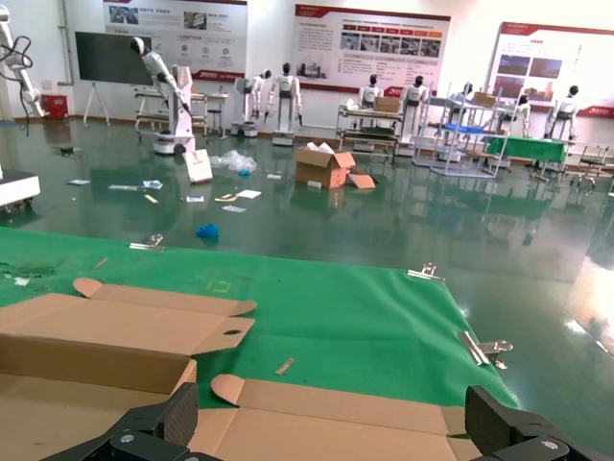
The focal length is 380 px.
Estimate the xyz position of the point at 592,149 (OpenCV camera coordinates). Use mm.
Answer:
(4880, -1441, 6400)

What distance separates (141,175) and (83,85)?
4.442m

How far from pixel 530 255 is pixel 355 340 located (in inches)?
121.59

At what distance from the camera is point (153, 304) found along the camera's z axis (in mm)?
606

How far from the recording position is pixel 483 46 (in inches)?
247.57

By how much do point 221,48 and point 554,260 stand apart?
6.509 metres

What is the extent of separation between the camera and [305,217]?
341.5 centimetres

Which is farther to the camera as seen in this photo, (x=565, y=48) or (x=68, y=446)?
(x=565, y=48)

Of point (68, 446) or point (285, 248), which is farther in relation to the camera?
point (285, 248)

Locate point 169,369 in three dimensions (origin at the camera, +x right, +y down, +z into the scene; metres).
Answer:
(-0.160, 0.156, 0.427)

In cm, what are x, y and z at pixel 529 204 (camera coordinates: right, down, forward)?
(276.4, -36.4, 468.6)

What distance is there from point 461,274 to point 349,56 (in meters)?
5.340

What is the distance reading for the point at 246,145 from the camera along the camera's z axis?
21.765ft

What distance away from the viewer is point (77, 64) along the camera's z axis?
708.6 cm

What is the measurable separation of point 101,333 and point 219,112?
23.862 feet

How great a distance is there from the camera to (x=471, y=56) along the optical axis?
636.4 cm

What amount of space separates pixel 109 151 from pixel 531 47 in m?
6.767

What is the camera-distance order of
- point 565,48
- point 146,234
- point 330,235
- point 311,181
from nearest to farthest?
point 146,234 → point 330,235 → point 311,181 → point 565,48

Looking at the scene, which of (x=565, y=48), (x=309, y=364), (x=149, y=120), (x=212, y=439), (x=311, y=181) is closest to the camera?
(x=212, y=439)

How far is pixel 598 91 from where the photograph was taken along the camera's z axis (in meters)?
6.123

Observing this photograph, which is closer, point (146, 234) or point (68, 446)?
point (68, 446)

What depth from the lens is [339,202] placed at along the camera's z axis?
4005 millimetres

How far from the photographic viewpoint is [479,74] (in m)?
6.424
